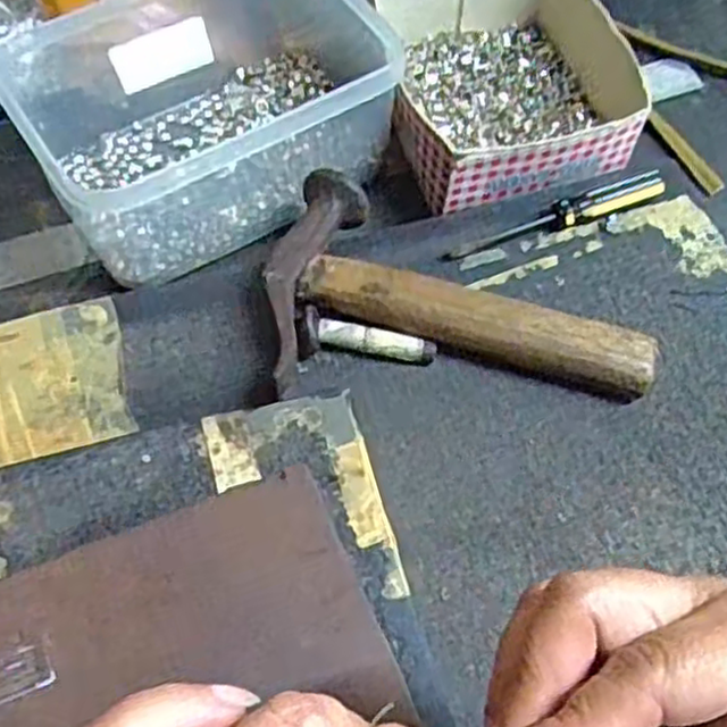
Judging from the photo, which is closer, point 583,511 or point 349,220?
point 583,511

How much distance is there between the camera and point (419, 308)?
1.365 feet

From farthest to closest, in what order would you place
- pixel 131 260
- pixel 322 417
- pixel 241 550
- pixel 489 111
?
pixel 489 111, pixel 131 260, pixel 322 417, pixel 241 550

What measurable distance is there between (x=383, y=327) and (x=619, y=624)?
9.80 inches

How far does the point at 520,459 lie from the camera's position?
40.1 cm

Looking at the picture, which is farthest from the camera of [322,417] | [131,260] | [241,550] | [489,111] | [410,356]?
[489,111]

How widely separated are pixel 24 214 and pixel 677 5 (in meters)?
0.47

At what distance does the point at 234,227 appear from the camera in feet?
1.55

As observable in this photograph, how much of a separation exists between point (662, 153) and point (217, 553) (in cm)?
38.4

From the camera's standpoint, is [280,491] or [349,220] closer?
[280,491]

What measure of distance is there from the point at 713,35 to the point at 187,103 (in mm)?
364

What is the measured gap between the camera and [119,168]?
0.50m

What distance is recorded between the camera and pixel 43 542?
0.33 metres

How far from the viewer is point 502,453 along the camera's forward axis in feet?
1.32

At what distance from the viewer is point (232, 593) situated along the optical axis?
312mm

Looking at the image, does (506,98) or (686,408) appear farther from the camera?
(506,98)

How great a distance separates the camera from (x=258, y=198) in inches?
18.99

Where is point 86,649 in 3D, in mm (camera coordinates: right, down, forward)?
(-101, 104, 300)

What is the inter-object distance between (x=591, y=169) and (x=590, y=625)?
35.3cm

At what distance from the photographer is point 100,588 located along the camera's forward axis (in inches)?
12.19

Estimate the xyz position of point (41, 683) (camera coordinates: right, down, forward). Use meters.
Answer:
(-0.114, 0.113, 0.290)

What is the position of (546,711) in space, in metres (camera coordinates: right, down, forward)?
(0.041, 0.077, 0.179)

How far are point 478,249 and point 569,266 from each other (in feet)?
0.17
